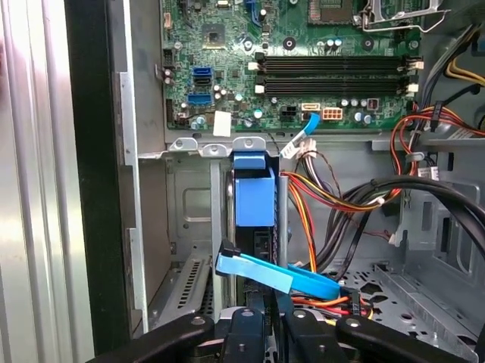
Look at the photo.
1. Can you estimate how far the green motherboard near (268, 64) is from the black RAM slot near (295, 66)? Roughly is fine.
approx. 27 mm
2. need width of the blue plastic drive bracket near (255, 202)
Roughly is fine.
approx. 22 mm
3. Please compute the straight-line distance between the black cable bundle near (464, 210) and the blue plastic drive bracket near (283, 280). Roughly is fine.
approx. 163 mm
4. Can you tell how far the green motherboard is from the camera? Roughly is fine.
approx. 289 mm
